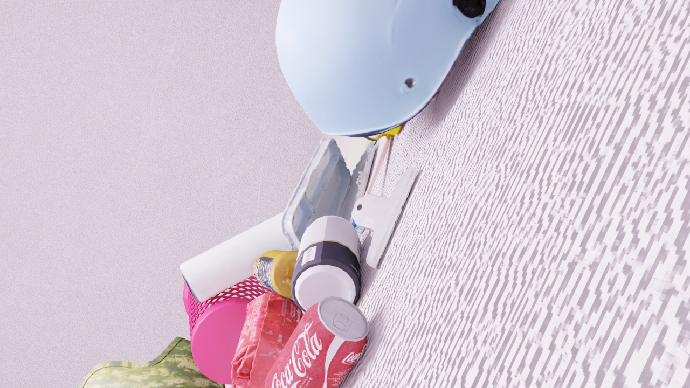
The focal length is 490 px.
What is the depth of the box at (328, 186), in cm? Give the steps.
Edges: (355, 137), (296, 250)
Real size ≈ 18.0 cm
Size in the image = √((355 − 296)² + (250 − 137)²) = 127 px
Depth = focal length × real size / size in the image = 490 × 18.0 / 127 = 69.4 cm
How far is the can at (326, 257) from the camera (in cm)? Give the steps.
Edges: (324, 216), (324, 299)
Real size ≈ 8.5 cm
Size in the image = 299 − 216 = 83 px
Depth = focal length × real size / size in the image = 490 × 8.5 / 83 = 50.2 cm
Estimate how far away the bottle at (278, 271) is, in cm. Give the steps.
Edges: (287, 250), (287, 297)
Real size ≈ 6.0 cm
Size in the image = 297 − 250 = 47 px
Depth = focal length × real size / size in the image = 490 × 6.0 / 47 = 62.6 cm
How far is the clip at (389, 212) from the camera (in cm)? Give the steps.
Edges: (410, 168), (368, 266)
Real size ≈ 10.2 cm
Size in the image = √((410 − 368)² + (266 − 168)²) = 107 px
Depth = focal length × real size / size in the image = 490 × 10.2 / 107 = 46.7 cm
